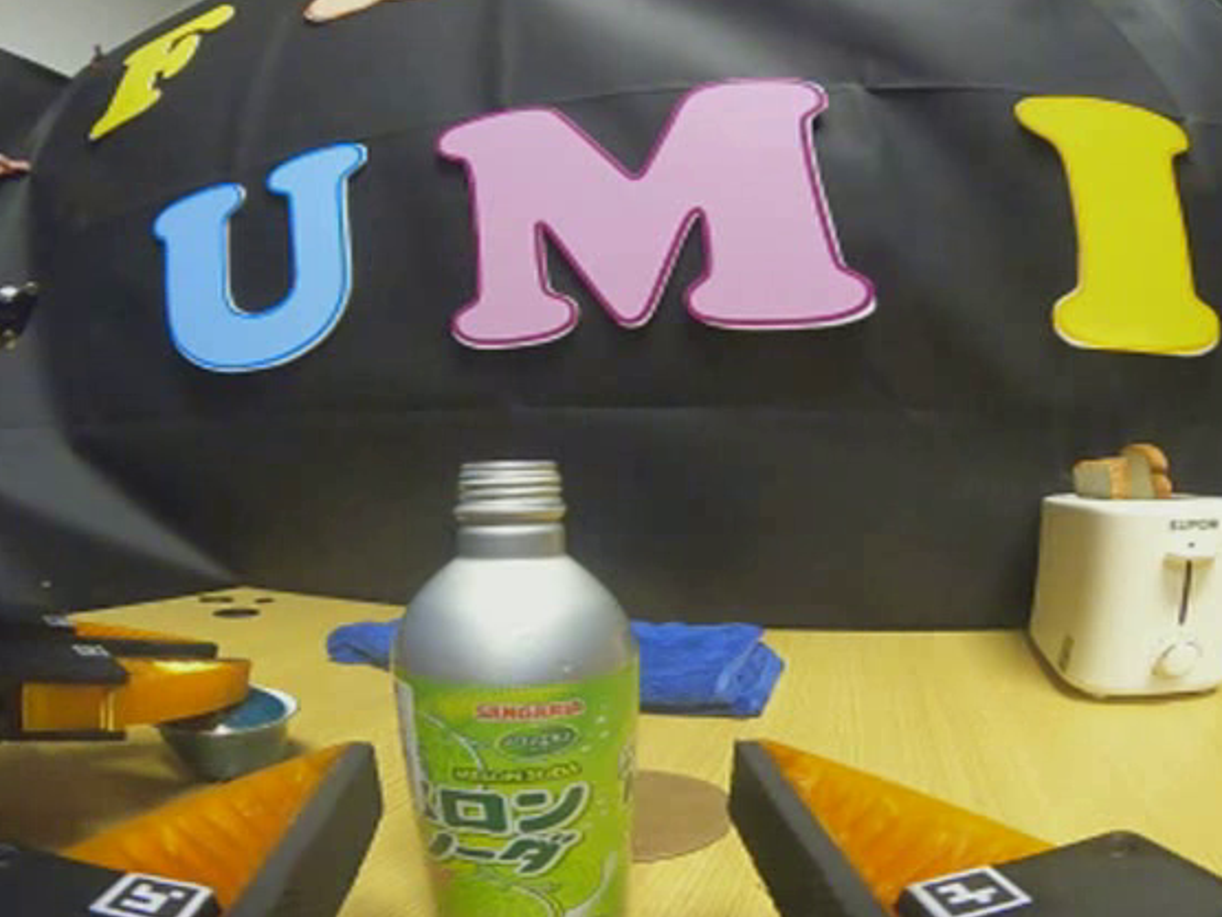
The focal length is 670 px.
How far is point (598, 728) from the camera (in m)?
0.164
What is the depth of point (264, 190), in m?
0.577
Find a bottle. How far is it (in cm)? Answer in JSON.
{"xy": [513, 649], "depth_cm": 15.6}
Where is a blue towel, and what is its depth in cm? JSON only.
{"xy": [708, 671], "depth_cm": 38.9}
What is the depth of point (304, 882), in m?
0.090
